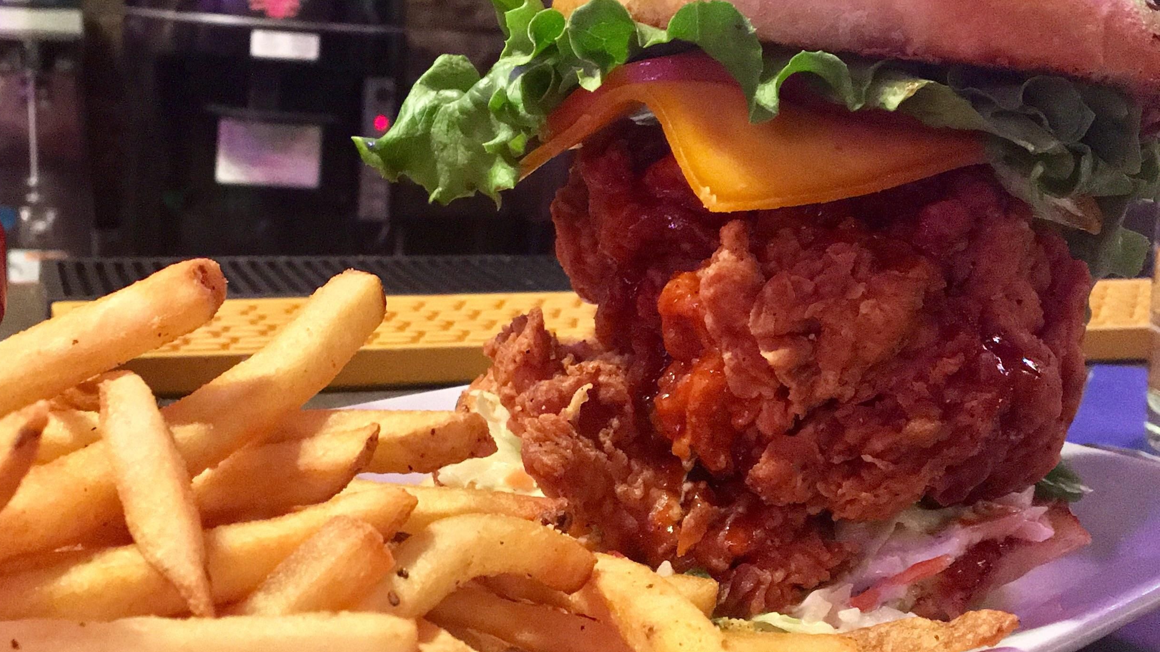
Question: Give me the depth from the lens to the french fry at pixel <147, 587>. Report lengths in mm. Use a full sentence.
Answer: The z-distance from the camera to the french fry at pixel <147, 587> is 282 mm.

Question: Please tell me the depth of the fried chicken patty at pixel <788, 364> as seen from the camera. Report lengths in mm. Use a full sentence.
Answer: The fried chicken patty at pixel <788, 364> appears at a camera distance of 364 mm.

